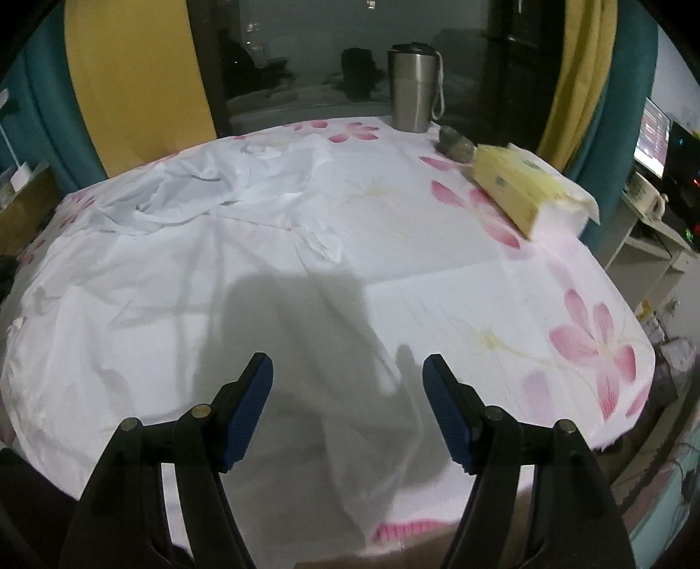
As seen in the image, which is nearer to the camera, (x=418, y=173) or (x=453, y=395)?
(x=453, y=395)

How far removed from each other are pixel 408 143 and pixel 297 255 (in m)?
0.288

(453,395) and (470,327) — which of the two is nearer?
(453,395)

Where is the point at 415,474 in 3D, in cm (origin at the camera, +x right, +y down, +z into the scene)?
(3.3, 9.0, 10.6)

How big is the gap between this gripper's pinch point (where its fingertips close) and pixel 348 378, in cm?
1.6

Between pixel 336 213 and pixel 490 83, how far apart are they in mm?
793

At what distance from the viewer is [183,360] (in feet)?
0.483

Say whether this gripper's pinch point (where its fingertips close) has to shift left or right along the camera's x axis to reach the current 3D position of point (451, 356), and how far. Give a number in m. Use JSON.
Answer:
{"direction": "right", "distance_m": 0.061}

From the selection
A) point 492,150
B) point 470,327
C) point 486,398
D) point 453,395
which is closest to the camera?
point 453,395

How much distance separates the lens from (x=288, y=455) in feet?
0.375

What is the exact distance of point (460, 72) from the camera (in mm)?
543

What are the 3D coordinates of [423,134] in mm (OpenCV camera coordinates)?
(131, -271, 397)

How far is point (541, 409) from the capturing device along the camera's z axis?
0.395 feet

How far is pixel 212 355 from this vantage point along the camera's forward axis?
150mm

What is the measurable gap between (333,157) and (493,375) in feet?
1.020

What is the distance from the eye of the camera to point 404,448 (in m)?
0.115

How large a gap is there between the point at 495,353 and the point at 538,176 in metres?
0.187

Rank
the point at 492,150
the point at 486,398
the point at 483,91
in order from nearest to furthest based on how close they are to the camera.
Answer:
the point at 486,398 → the point at 492,150 → the point at 483,91

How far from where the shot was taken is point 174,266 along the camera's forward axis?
8.01 inches

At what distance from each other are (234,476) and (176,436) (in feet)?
0.221

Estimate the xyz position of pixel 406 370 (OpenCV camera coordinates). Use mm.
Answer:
(33, 44, 143)

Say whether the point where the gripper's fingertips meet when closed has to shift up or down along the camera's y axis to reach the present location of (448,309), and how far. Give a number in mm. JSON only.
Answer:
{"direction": "up", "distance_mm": 24}

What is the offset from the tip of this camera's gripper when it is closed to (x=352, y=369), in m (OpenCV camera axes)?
(0.002, 0.007, 0.015)

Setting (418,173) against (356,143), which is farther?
(356,143)

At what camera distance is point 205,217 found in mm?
247

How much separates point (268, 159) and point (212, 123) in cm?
27.5

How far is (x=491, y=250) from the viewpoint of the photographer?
20.4 cm
